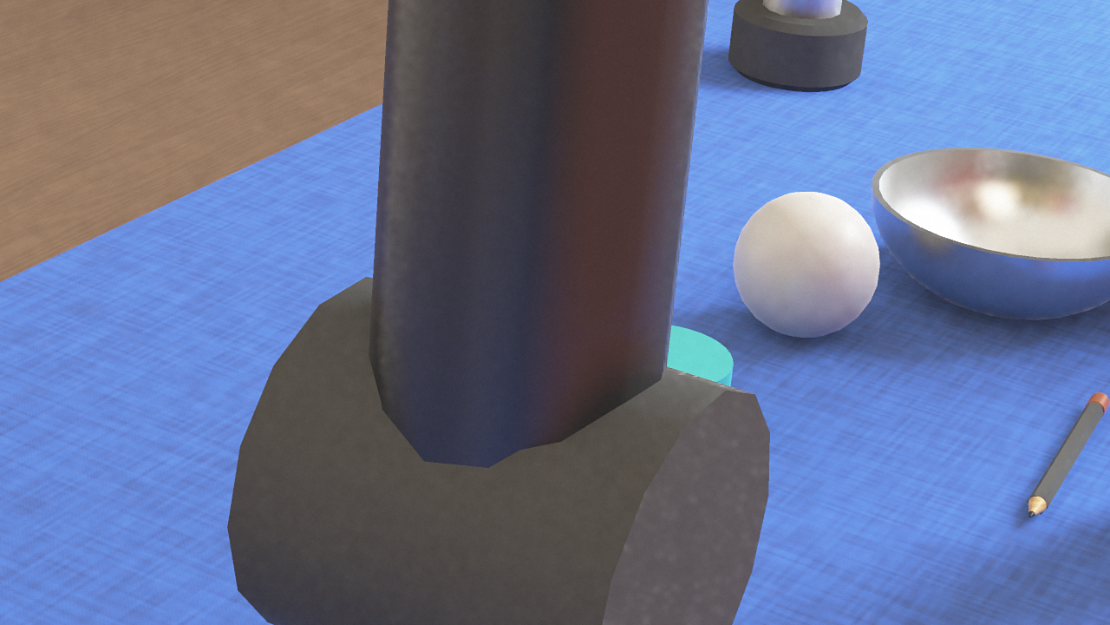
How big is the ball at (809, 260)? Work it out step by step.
Physical size ≈ 5.5 cm
Endpoints: (763, 322), (850, 206)
Size in the image = √((850 − 763)² + (322 − 206)²) = 145 px
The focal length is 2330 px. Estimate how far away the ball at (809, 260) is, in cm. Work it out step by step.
Distance = focal length × physical size ÷ size in the image = 2330 × 5.5 ÷ 145 = 88.4 cm
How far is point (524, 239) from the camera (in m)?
0.495
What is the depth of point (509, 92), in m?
0.482
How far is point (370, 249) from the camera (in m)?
0.959
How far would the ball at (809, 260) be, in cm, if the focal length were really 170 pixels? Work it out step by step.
Distance = focal length × physical size ÷ size in the image = 170 × 5.5 ÷ 145 = 6.4 cm
